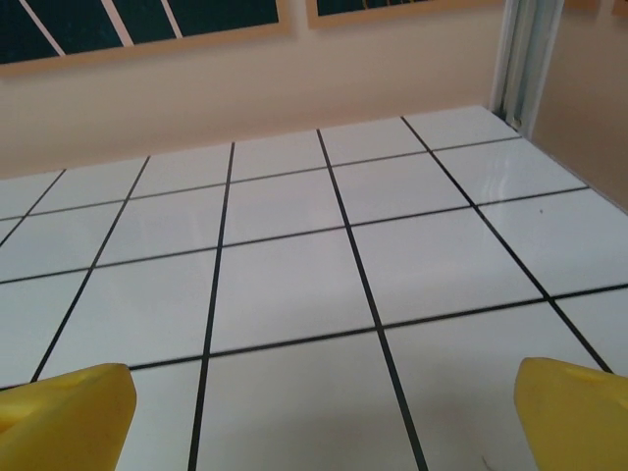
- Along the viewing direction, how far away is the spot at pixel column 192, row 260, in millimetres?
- 289 mm or so.
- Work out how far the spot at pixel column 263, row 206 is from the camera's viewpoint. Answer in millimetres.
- Looks like 337 mm.
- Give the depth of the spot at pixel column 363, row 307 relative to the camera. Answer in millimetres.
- Estimated at 234 mm.
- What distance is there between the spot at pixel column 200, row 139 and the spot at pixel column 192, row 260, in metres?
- It comes to 0.235 m.
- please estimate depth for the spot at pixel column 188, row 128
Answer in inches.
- Maybe 18.4 in.
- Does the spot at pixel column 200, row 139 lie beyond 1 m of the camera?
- No.
